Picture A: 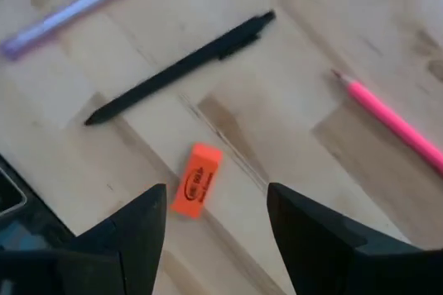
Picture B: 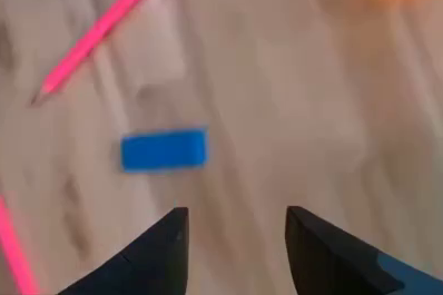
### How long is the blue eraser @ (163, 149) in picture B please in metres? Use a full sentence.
Lengthwise, the blue eraser @ (163, 149) in picture B comes in at around 0.053m.

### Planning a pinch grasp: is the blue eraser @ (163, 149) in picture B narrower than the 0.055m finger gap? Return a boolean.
True

